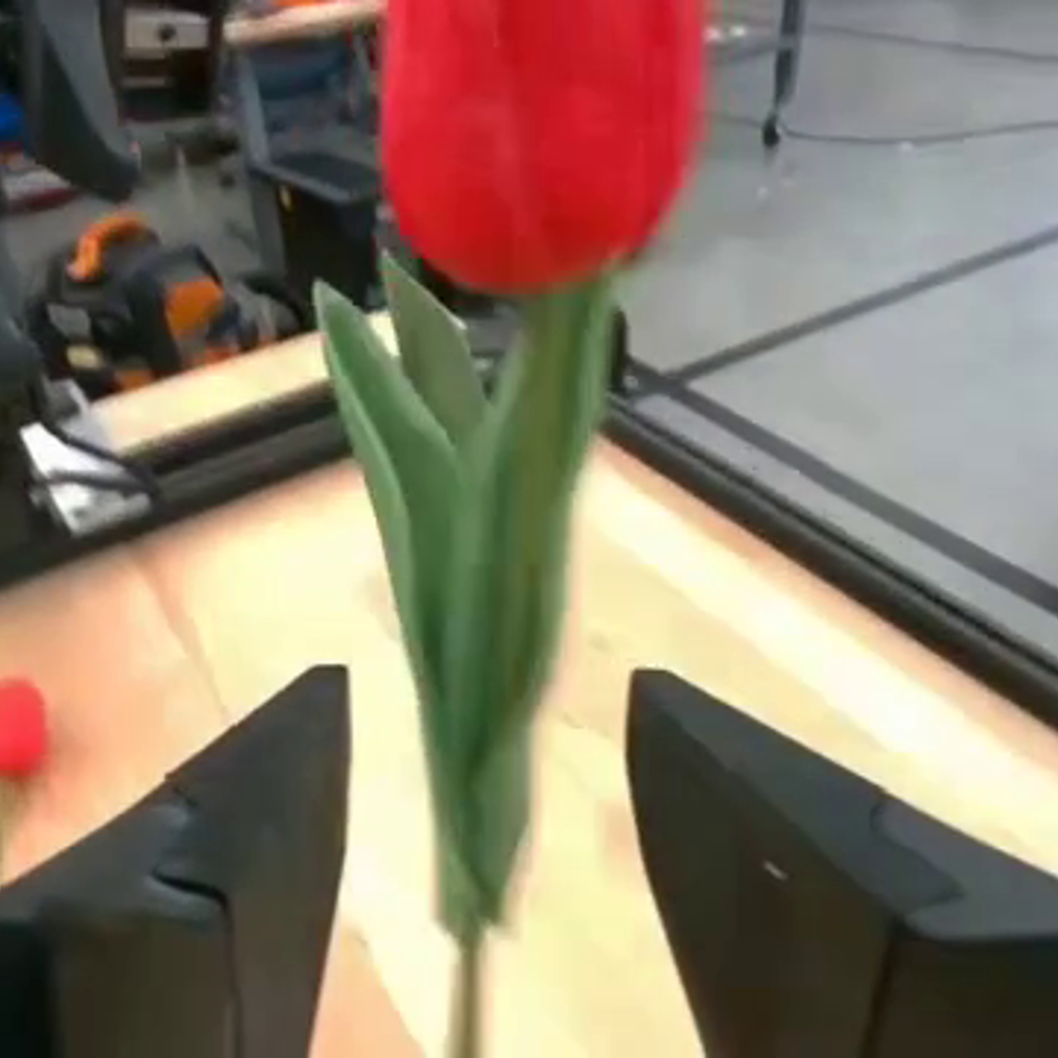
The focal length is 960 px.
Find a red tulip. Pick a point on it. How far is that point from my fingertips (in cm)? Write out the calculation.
Where the fingertips would meet: at (497, 697), depth: about 10.9 cm
Red tulip: at (539, 89), depth: about 7.9 cm
Forward = object depth - fingertip depth = 7.9 - 10.9 = -3.0 cm
Right of the fingertips: about 0.1 cm
Down from the fingertips: about -5.6 cm
Distance = sqrt(forward^2 + right^2 + down^2) = sqrt((-3.0)^2 + 0.1^2 + (-5.6)^2) = 6.4 cm
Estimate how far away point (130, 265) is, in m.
1.688
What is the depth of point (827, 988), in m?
0.065
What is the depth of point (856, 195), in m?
3.236
